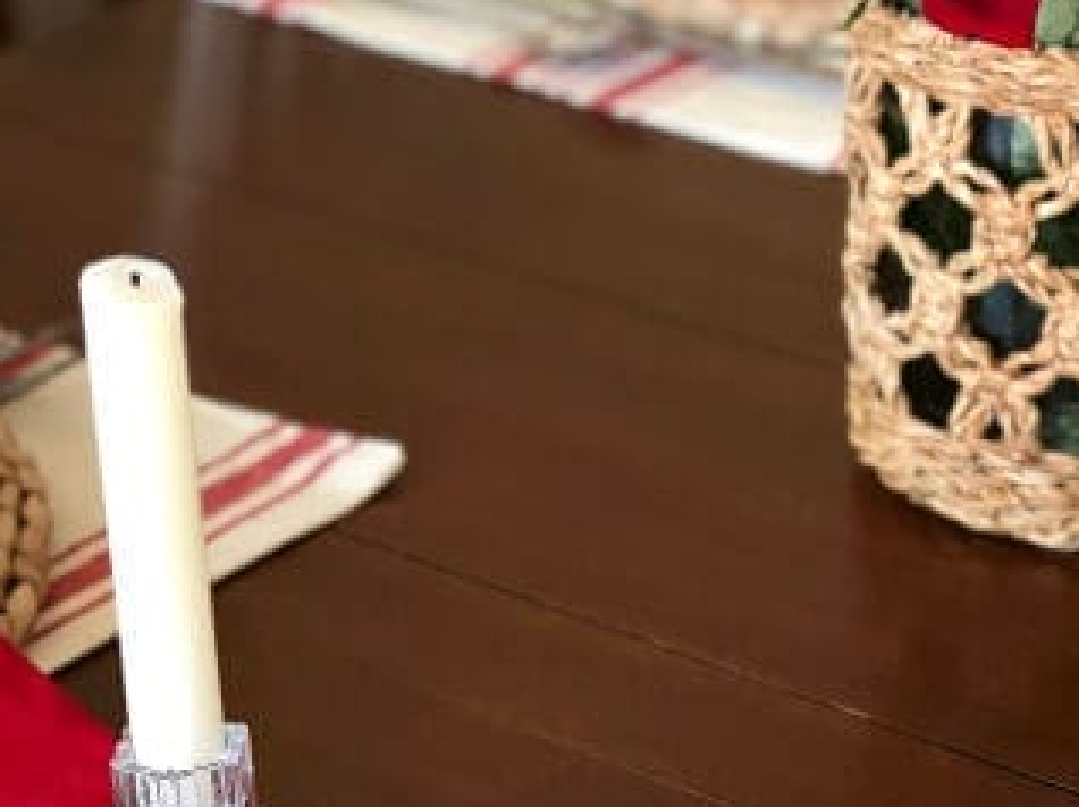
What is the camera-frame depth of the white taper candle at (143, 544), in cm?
84.3
